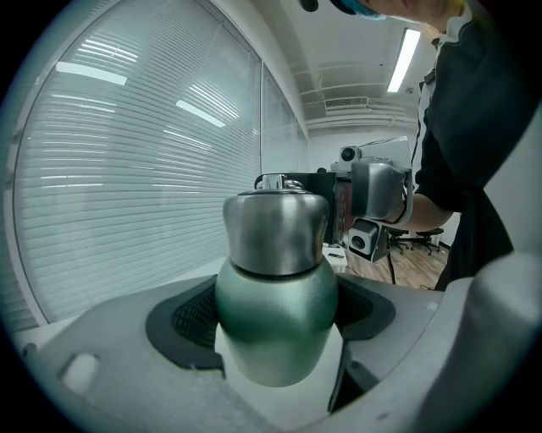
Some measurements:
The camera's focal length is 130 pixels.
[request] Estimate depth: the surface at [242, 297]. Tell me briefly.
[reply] 66 millimeters or so.
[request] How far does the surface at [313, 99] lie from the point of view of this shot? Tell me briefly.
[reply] 2324 millimeters, roughly.
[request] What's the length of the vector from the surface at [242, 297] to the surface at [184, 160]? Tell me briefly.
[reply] Looks like 530 millimeters.
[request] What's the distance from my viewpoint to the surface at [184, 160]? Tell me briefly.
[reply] 406 millimeters from the camera.
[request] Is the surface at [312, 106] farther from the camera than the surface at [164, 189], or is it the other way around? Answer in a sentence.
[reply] The more distant is the surface at [312, 106].
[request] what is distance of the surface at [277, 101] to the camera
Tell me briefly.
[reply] Looks like 1160 millimeters.
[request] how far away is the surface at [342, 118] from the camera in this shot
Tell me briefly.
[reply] Somewhere near 2211 millimeters.
